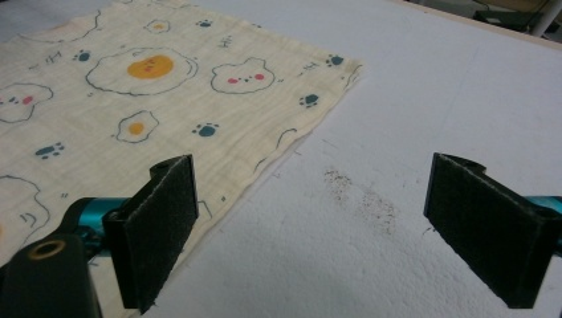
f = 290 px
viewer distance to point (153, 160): 18.3 cm
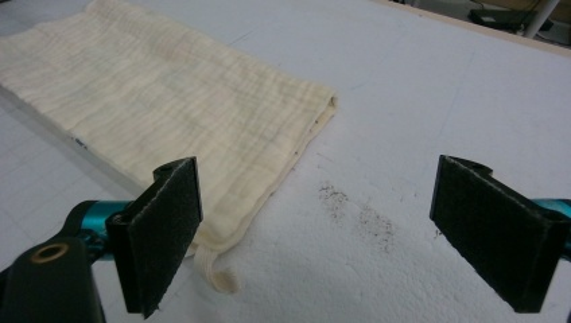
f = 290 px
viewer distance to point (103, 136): 19.9 cm
